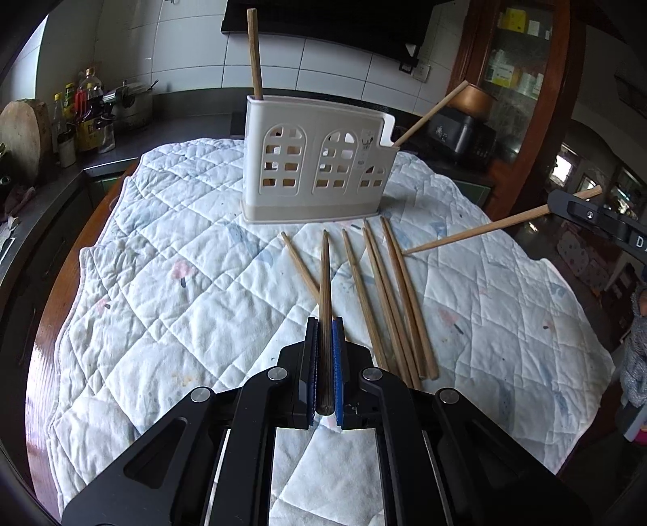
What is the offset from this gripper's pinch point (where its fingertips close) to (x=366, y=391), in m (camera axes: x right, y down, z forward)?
(0.013, 0.007, -0.059)

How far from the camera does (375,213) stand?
1.177ft

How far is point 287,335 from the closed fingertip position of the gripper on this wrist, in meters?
0.070

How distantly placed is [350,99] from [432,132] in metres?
0.416

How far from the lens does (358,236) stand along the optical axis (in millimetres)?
309

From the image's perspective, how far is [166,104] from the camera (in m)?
0.726

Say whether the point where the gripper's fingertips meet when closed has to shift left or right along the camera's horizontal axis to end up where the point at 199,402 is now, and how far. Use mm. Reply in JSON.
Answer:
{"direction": "left", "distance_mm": 36}

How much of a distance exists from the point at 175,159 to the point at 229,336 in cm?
41.1

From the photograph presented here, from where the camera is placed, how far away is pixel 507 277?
12.44 inches

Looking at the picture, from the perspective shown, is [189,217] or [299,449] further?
[189,217]

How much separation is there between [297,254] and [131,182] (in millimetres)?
325

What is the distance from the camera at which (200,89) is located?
2.473 feet

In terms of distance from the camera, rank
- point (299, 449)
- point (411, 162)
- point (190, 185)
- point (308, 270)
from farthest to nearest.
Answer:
point (411, 162)
point (190, 185)
point (308, 270)
point (299, 449)

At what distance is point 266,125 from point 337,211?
14.6 cm

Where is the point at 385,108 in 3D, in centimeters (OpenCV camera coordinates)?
(30.0, -78.1, 107.8)

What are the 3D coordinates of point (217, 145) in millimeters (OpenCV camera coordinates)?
(-245, -262, 479)

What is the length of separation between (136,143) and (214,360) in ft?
2.450

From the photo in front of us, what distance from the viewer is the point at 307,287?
0.230 metres

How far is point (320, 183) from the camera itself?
0.283m

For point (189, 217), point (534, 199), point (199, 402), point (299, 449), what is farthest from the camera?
point (534, 199)

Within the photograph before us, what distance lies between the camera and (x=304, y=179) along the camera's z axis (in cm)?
27.0

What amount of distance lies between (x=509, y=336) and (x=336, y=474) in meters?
0.241

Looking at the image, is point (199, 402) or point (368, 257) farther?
point (368, 257)

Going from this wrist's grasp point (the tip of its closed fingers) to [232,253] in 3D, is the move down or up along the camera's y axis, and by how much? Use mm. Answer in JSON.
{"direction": "up", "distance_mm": 43}

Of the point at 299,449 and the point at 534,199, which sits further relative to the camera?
the point at 534,199

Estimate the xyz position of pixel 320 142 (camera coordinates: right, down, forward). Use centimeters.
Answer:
(-0.6, -12.6, 24.3)

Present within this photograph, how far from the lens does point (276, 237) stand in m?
0.276
